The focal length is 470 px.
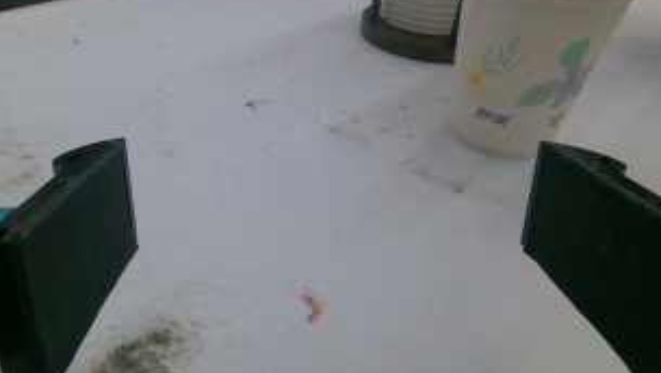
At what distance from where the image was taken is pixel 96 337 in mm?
138

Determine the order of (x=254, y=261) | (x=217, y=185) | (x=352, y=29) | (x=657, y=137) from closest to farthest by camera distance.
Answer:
(x=254, y=261)
(x=217, y=185)
(x=657, y=137)
(x=352, y=29)

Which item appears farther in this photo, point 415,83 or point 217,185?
point 415,83

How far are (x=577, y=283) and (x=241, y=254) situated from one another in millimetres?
112

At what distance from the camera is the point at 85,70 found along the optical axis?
0.276 metres

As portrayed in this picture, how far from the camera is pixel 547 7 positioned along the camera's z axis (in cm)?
18.6

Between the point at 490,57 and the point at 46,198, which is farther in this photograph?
the point at 490,57

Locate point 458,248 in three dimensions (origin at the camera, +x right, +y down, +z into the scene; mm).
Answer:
(47, 23, 184)

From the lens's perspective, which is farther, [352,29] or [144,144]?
[352,29]

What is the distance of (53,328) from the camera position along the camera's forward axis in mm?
65

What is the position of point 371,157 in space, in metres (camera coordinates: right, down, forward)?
(0.019, -0.014, 0.226)

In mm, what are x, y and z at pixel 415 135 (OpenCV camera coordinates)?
(43, -27, 247)

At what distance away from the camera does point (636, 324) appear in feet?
0.249

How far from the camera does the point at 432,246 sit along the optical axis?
0.603ft

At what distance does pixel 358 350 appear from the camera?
0.145 m

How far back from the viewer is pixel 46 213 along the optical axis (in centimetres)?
6.4

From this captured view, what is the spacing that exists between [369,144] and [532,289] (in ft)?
0.325

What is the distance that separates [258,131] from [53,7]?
262 millimetres

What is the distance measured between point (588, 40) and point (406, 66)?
0.430 feet

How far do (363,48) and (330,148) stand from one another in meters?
0.133

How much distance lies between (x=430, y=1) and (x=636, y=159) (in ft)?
0.508

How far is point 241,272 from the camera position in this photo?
0.537 ft

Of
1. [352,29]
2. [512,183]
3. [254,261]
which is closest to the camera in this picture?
[254,261]
